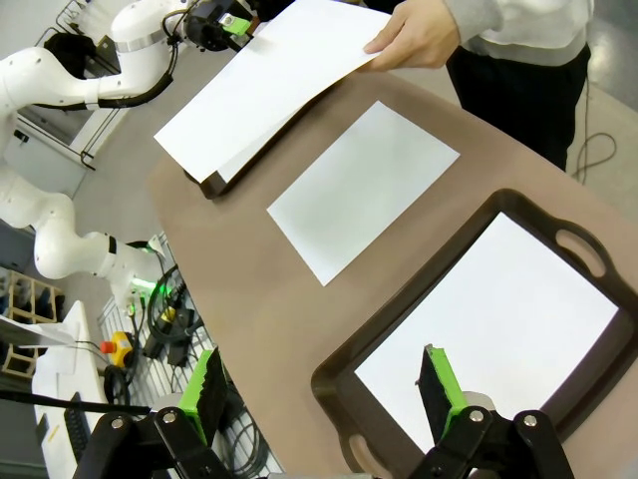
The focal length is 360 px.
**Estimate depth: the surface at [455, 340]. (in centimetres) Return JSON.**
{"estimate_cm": 42.5}

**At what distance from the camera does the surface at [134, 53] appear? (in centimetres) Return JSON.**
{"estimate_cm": 49.5}

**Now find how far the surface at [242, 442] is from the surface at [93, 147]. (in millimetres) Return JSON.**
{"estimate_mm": 4397}

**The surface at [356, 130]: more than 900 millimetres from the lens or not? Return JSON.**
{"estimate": false}

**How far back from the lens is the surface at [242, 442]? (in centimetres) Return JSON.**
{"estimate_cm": 68.1}

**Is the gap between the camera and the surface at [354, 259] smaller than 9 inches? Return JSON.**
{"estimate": false}

